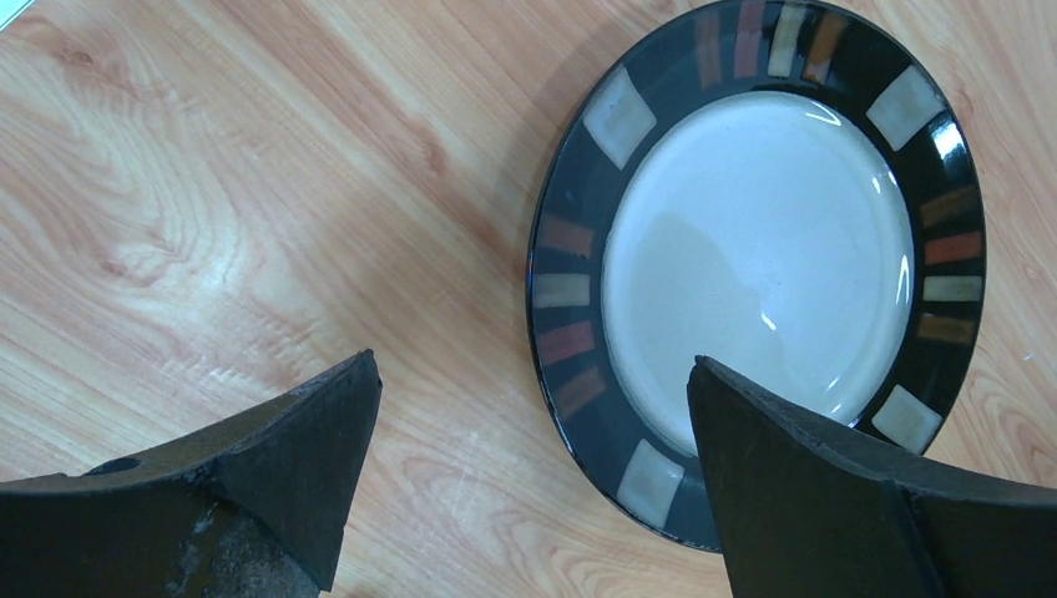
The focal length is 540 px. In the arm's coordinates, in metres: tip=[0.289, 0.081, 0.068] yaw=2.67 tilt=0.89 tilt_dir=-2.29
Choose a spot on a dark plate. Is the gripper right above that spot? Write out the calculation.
Dark plate: pixel (698, 61)
Going straight down, the gripper lands at: (487, 343)
Error right in the picture ≈ 0.074 m
Error up in the picture ≈ 0.107 m
Picture right, in the arm's axes = (cos(yaw), sin(yaw)) = (cos(2.67), sin(2.67)) = (-0.891, 0.454)
Picture up, in the arm's axes = (-sin(yaw), cos(yaw)) = (-0.454, -0.891)
Move = error right × picture right + error up × picture up = 0.074 × (-0.891, 0.454) + 0.107 × (-0.454, -0.891) = (-0.115, -0.062) m
Goal = tip + move = (0.289, 0.081) + (-0.115, -0.062) = (0.174, 0.019) m
Distance to move = √((-0.115)² + (-0.062)²) = 0.131 m
Lined up (within 0.02 m)? 0.131 ≥ 0.02, so no
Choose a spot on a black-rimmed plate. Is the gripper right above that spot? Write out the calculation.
Black-rimmed plate: pixel (758, 229)
Going straight down, the gripper lands at: (487, 343)
Error right in the picture ≈ 0.114 m
Error up in the picture ≈ 0.047 m
Picture right, in the arm's axes = (cos(yaw), sin(yaw)) = (cos(2.67), sin(2.67)) = (-0.891, 0.454)
Picture up, in the arm's axes = (-sin(yaw), cos(yaw)) = (-0.454, -0.891)
Move = error right × picture right + error up × picture up = 0.114 × (-0.891, 0.454) + 0.047 × (-0.454, -0.891) = (-0.123, 0.010) m
Goal = tip + move = (0.289, 0.081) + (-0.123, 0.010) = (0.166, 0.091) m
Distance to move = √((-0.123)² + 0.010²) = 0.123 m
Lined up (within 0.02 m)? 0.123 ≥ 0.02, so no
